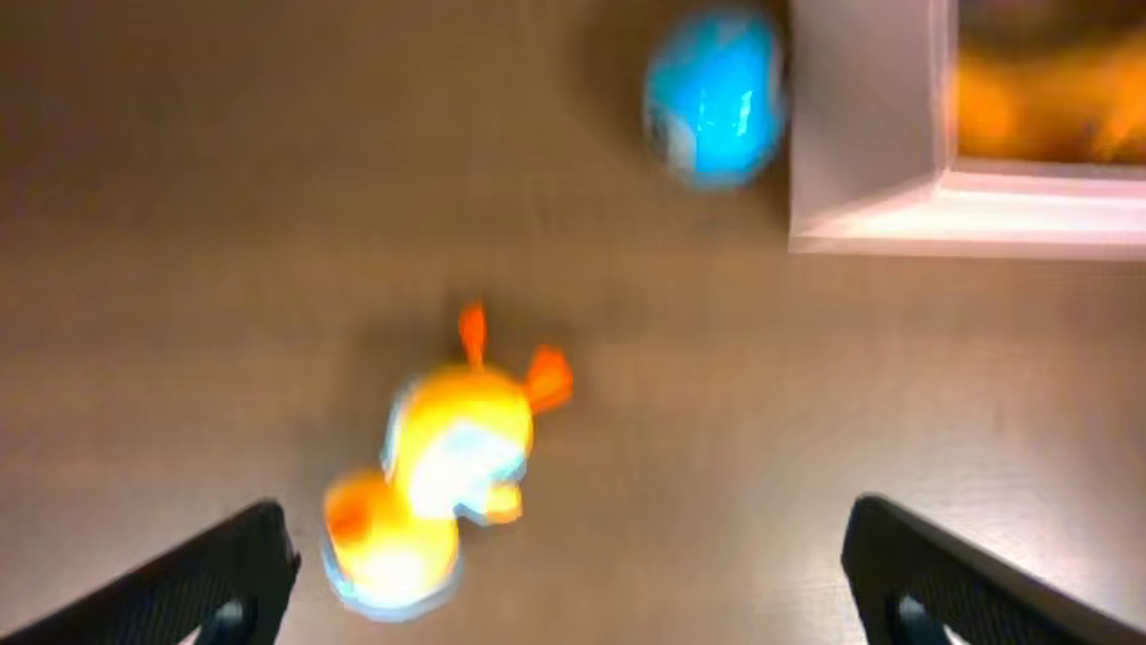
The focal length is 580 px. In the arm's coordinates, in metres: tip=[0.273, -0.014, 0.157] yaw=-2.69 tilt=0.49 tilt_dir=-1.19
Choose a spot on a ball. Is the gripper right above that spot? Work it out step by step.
Ball: at (718, 99)
Spot straight below the gripper: (557, 410)
Gap right in the image ≈ 0.058 m
Gap up in the image ≈ 0.123 m
Image right, in the arm's axes = (cos(yaw), sin(yaw)) = (cos(-2.69), sin(-2.69)) = (-0.900, -0.436)
Image up, in the arm's axes = (-sin(yaw), cos(yaw)) = (0.436, -0.900)
Move = gap right × image right + gap up × image up = 0.058 × (-0.900, -0.436) + 0.123 × (0.436, -0.900) = (0.001, -0.136) m
New position = tip + move = (0.273, -0.014) + (0.001, -0.136) = (0.274, -0.150) m
Distance to move = √(0.001² + (-0.136)²) = 0.136 m
Lined up (within 0.02 m)? 0.136 ≥ 0.02, so no
